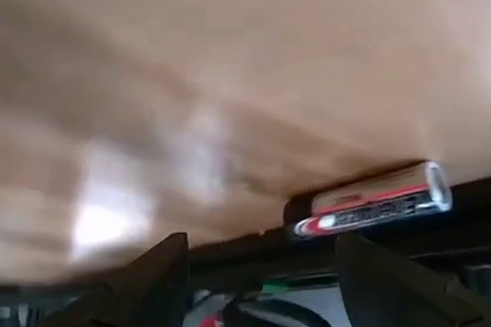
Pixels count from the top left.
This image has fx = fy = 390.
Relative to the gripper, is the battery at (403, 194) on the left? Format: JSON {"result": false}
